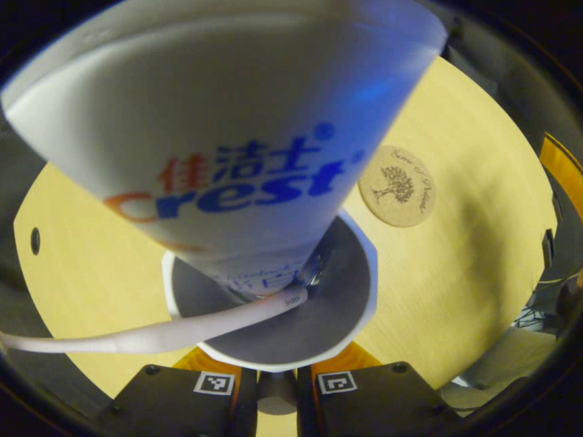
the spot at pixel (x=393, y=143) range from camera: 20.8 cm
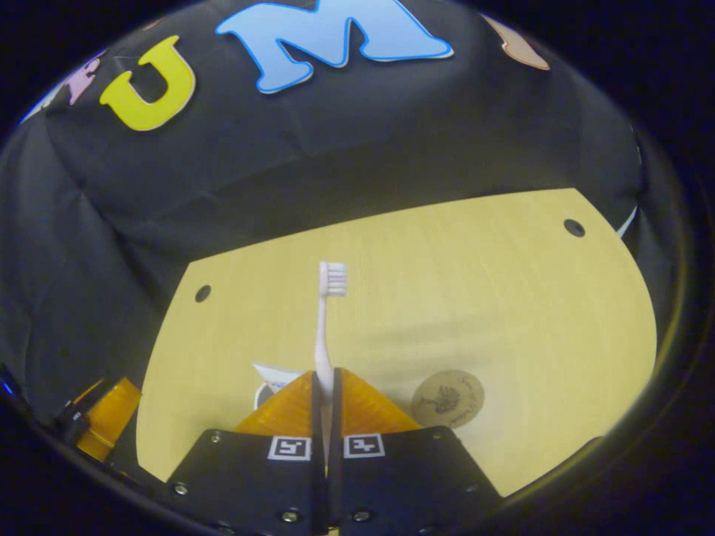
the spot at pixel (x=139, y=204) range from camera: 48.7 cm
